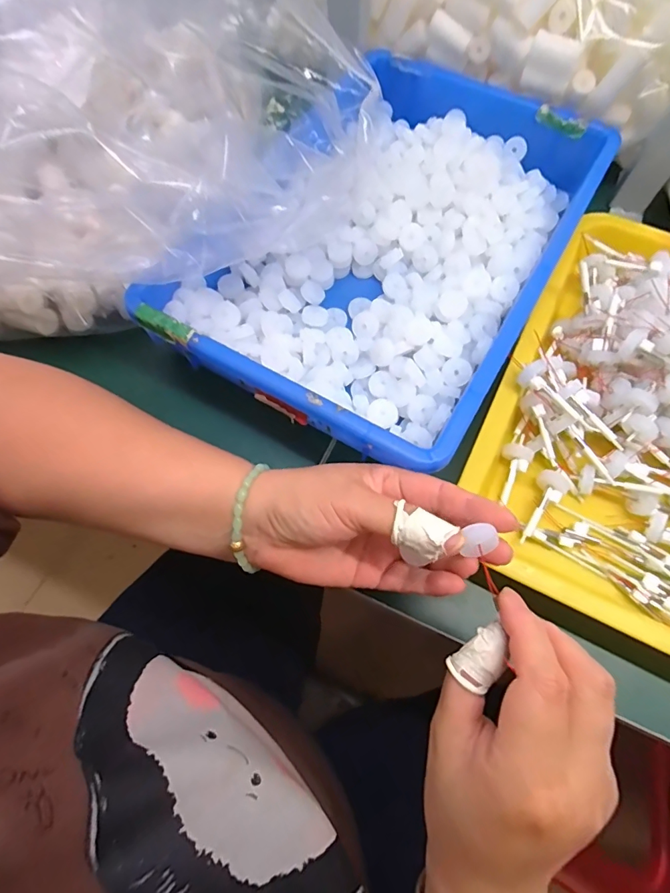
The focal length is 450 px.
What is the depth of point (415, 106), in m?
0.331
